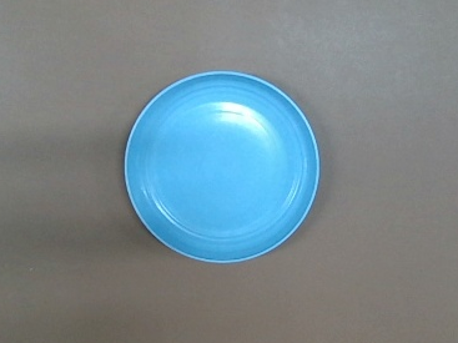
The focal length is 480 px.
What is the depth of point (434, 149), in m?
0.509
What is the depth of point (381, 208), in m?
0.522
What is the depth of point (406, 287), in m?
0.539
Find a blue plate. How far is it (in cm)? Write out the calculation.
Location: (221, 165)
Edge pixels: (124, 167), (320, 167)
Size in pixels = 320 - 124 = 196 px
Physical size ≈ 20.0 cm
Depth = focal length · physical size / size in pixels = 480 · 20.0 / 196 = 49.0 cm
